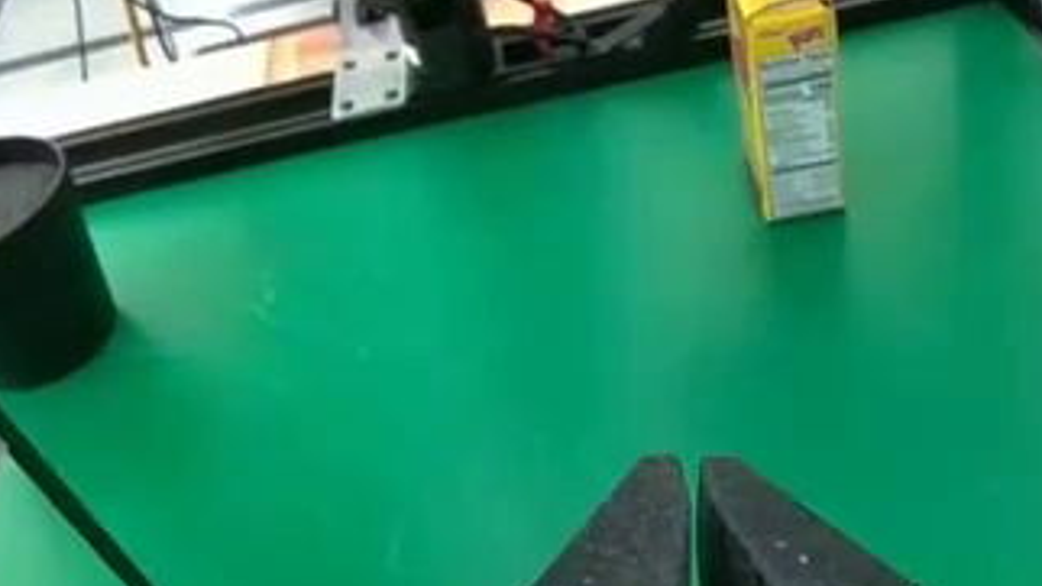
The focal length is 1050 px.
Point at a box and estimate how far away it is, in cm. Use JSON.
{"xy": [784, 21], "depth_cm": 48.9}
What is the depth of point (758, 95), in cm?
51.5
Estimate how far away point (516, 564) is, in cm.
43.7
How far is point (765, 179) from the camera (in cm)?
54.9
